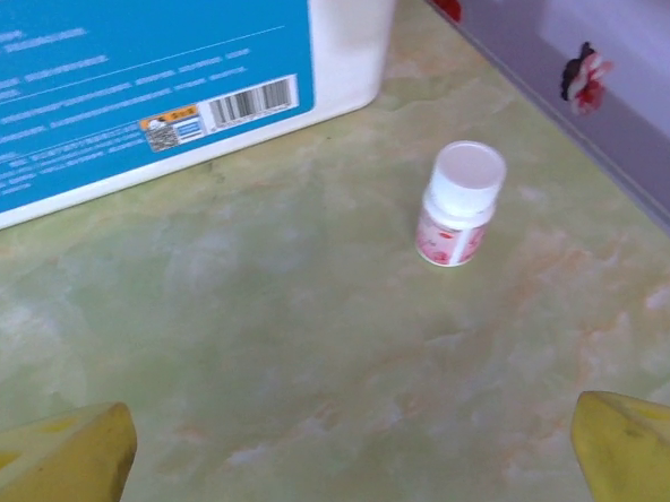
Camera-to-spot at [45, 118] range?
6.8 inches
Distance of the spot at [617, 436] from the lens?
3.1 inches
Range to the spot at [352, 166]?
9.1 inches
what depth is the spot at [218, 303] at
7.5 inches
